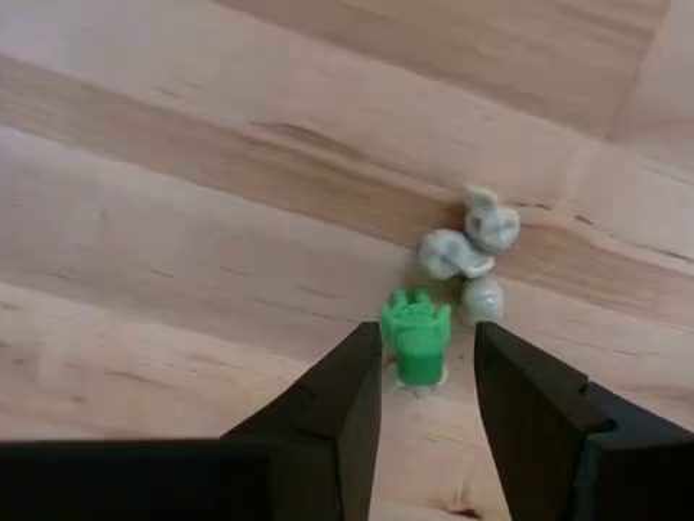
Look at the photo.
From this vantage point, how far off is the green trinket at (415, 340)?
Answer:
4.4 in
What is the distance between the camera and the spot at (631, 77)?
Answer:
4.4 in
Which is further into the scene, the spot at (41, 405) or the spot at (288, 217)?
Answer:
the spot at (41, 405)
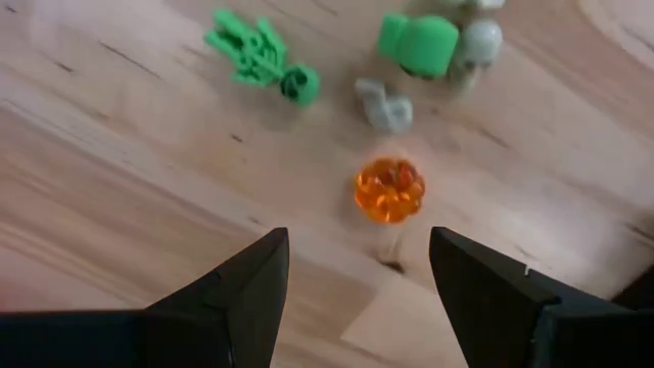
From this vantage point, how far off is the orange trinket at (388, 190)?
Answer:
4.4 in
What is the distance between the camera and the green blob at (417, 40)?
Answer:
2.9 in
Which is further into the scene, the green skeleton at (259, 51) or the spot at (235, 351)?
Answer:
the green skeleton at (259, 51)
